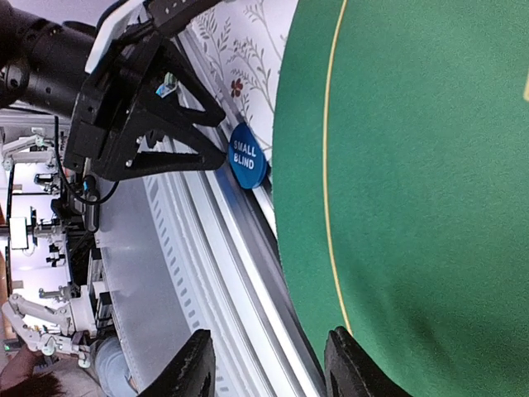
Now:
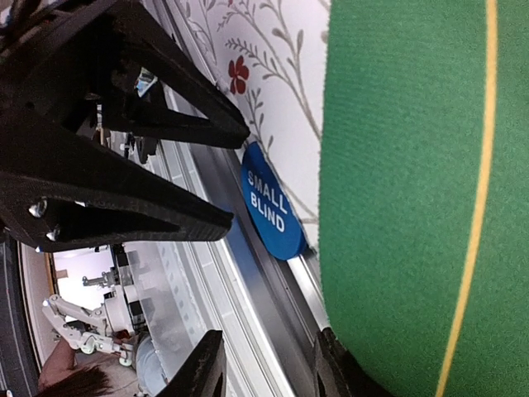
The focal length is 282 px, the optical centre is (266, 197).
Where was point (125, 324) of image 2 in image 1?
[87, 324]
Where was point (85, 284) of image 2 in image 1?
[41, 296]
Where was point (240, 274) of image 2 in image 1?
[226, 196]
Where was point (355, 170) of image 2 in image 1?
[286, 120]
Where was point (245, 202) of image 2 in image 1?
[230, 160]
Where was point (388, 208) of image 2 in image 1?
[296, 130]
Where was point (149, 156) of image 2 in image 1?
[157, 142]
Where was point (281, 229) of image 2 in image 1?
[251, 167]
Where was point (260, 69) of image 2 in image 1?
[249, 85]
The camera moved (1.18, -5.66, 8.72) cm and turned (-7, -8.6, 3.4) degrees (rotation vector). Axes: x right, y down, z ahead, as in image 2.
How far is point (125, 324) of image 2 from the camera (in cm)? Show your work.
Same point in image 1: (87, 324)
Lens distortion: too large to triangulate
Depth by eye ≈ 73.9 cm
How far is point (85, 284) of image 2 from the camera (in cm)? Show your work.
Same point in image 1: (41, 296)
Lens distortion: too large to triangulate
Depth by eye ≈ 220.8 cm
